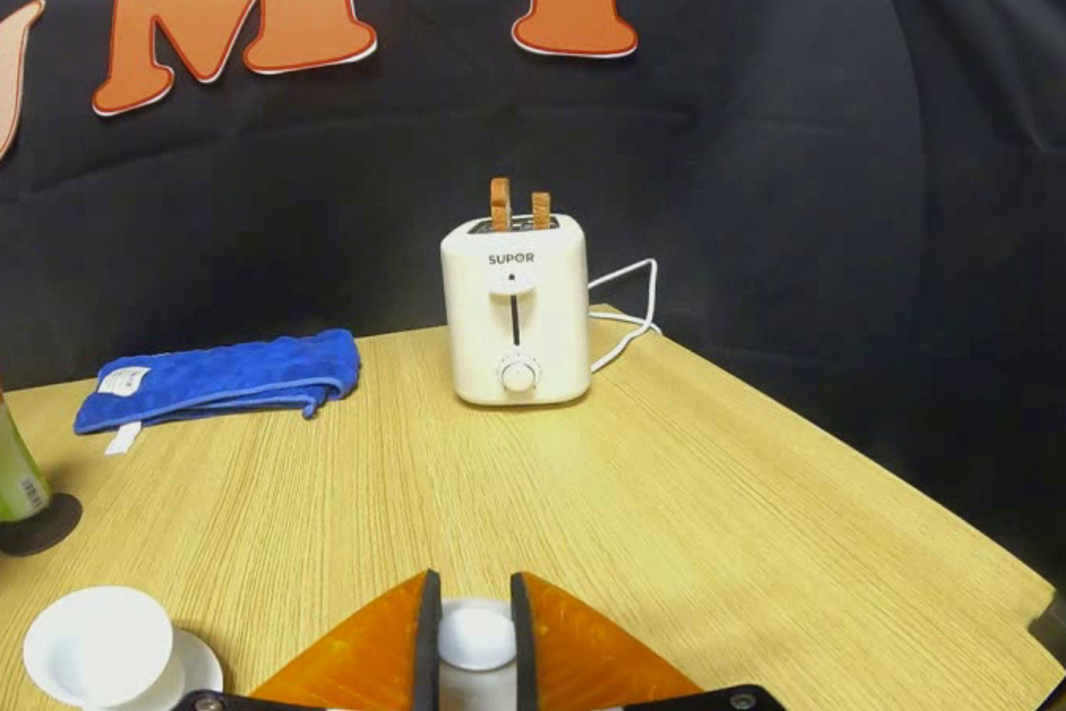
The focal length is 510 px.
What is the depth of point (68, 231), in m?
0.53
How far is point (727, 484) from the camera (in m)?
0.29
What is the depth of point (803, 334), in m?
0.57
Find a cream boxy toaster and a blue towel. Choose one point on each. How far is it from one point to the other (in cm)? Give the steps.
Cream boxy toaster: pixel (517, 270), depth ≈ 40.9 cm
Blue towel: pixel (292, 370), depth ≈ 55.2 cm
Gap in the image plane ≈ 25.6 cm
Depth gap = 55.2 - 40.9 = 14.3 cm
Straight-line distance = √(gap in the image plane² + depth gap²) = √(25.6² + 14.3²) = 29.3 cm
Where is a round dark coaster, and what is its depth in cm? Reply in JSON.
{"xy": [60, 512], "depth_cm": 31.9}
